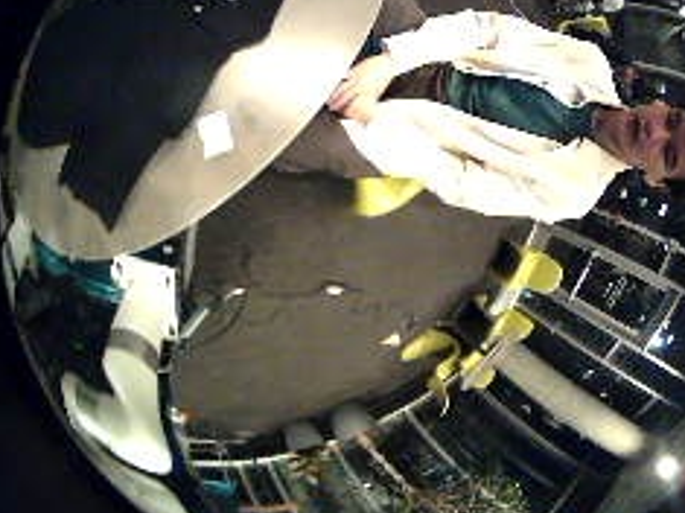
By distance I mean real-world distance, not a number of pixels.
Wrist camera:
The spot at pixel column 464, row 327 lies at a distance from the spot at pixel column 476, row 68 of about 3.01 m.
The range from the camera to the spot at pixel column 537, row 252 is 1.91 m.
Looking through the camera, the spot at pixel column 257, row 88 is about 0.22 m away.
The distance between the lens and the spot at pixel column 464, row 327 is 2.64 m.
The spot at pixel column 540, row 336 is at a depth of 2.80 m.
In the real scene, the spot at pixel column 479, row 188 and the spot at pixel column 257, row 88 are separated by 0.46 m, point to point.
Between the spot at pixel column 292, row 74 and the spot at pixel column 476, row 68, the one that lies farther from the camera is the spot at pixel column 476, row 68.
